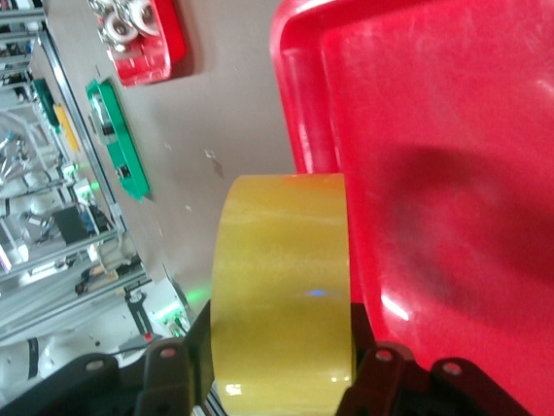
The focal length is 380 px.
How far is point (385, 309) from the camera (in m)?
0.326
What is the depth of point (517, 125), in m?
0.182
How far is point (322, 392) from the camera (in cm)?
12.4
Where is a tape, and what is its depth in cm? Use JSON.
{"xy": [282, 281], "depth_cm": 13.0}
